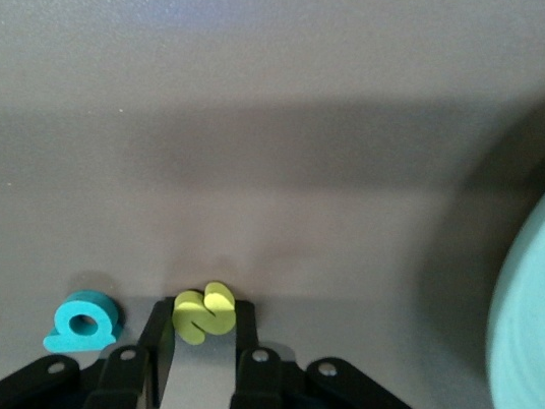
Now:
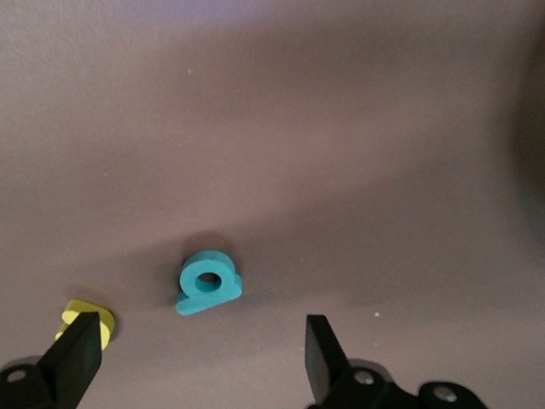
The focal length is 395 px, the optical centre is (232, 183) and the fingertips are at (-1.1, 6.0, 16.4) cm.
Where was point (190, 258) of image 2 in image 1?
[73, 295]
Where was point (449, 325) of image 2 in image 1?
out of view
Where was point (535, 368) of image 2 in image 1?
out of view
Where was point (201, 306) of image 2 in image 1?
[70, 347]
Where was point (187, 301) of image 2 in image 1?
[57, 338]
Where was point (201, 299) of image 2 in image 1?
[72, 340]
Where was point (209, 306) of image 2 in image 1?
[78, 349]
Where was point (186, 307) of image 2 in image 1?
[54, 344]
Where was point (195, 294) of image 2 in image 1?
[67, 333]
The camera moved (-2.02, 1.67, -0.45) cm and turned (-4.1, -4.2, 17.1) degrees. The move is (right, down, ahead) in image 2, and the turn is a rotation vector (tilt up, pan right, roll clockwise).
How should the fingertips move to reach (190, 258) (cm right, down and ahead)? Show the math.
Same point in image 1: (73, 295)
Lens distortion: small
Without the rotation = (73, 295) rotated by (4.1, 4.2, -17.1) degrees = (142, 299)
Parallax in x = 142 - 190 = -48 px
Pixels from centre = 142 - 232 = -90 px
Depth = (focal length · move right - pixels from centre · move ahead) / parallax = (395 · (-2.02) - (-90) · (-0.45)) / (-48) = (-797.9 - 40.5) / (-48) = -838.4 / (-48) = 17.5 cm
Right of the camera = (x - centre x) · depth / focal length = (190 - 232) · 17.5 / 395 = -1.9 cm
Down from the camera = (y - centre y) · depth / focal length = (258 - 183) · 17.5 / 395 = 3.3 cm
Offset = (right, down, depth) - fingertips = (-1.9, 3.3, 17.5) - (-1.1, 6.0, 16.4) = (-0.8, -2.7, 1.1) cm
Between the fingers? no
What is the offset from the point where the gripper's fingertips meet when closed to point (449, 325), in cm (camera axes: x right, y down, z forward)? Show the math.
Same point in image 1: out of view, so can't triangulate
Estimated depth ≈ 18.5 cm
Right of the camera = (x - centre x) · depth / focal length = (449 - 232) · 18.5 / 395 = 10.2 cm
Down from the camera = (y - centre y) · depth / focal length = (325 - 183) · 18.5 / 395 = 6.7 cm
Offset = (right, down, depth) - fingertips = (10.2, 6.7, 18.5) - (-1.1, 6.0, 16.4) = (11.3, 0.7, 2.1) cm
Between the fingers? no
